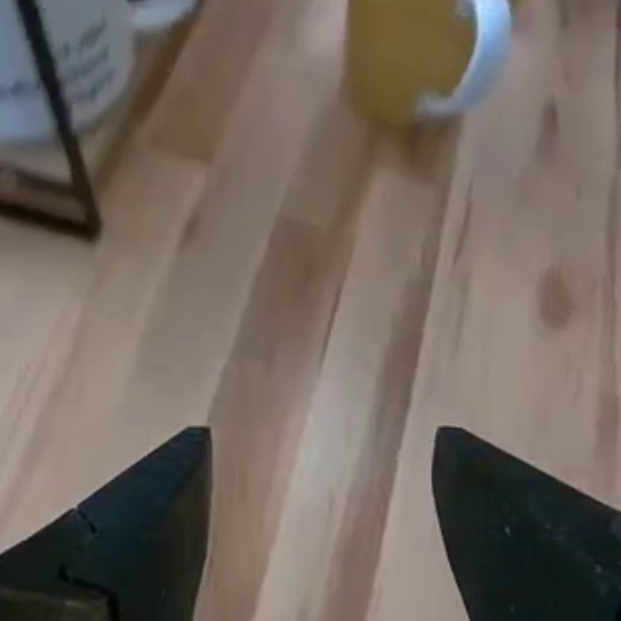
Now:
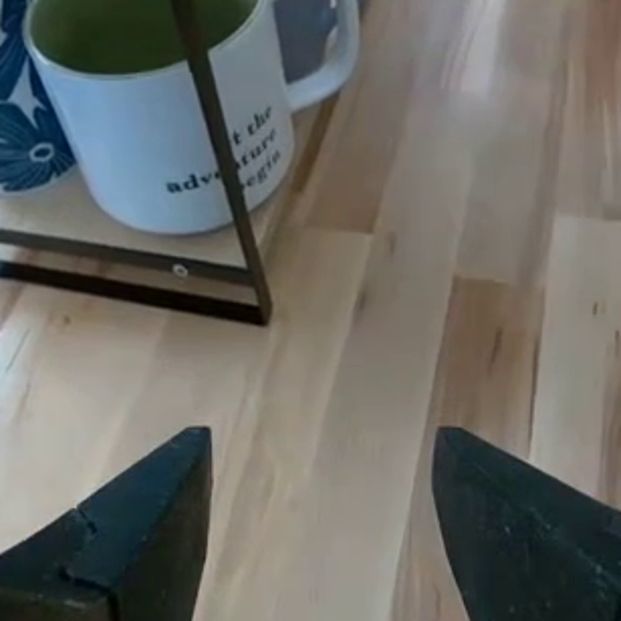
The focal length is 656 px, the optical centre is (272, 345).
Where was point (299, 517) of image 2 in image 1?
[106, 422]
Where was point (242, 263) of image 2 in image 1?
[69, 180]
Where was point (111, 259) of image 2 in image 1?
out of view
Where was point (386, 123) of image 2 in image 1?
[237, 58]
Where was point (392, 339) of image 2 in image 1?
[213, 267]
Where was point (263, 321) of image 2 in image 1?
[91, 238]
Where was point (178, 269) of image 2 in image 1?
[5, 177]
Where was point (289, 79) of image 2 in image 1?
out of view
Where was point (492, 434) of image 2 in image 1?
[290, 360]
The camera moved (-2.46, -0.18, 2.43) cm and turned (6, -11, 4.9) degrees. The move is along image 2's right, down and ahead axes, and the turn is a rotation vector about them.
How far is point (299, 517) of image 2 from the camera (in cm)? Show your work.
In image 1: (106, 422)
Lens distortion: small
Without the rotation = (106, 422) rotated by (-6, 11, -4.9) degrees = (243, 498)
Shift in x = 243 - 299 = -56 px
Pixels from centre = 243 - 272 = -29 px
Depth = (focal length * move right - pixels from centre * move ahead) / shift = (656 * (-2.46) - (-29) * 2.43) / (-56) = (-1613.76 - (-70.47)) / (-56) = -1543.29 / (-56) = 27.6 cm
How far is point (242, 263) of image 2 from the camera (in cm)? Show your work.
In image 1: (69, 180)
Lens distortion: small
Without the rotation = (69, 180) rotated by (-6, 11, -4.9) degrees = (194, 268)
Shift in x = 194 - 242 = -48 px
Pixels from centre = 194 - 272 = -78 px
Depth = (focal length * move right - pixels from centre * move ahead) / shift = (656 * (-2.46) - (-78) * 2.43) / (-48) = (-1613.76 - (-189.54)) / (-48) = -1424.22 / (-48) = 29.7 cm
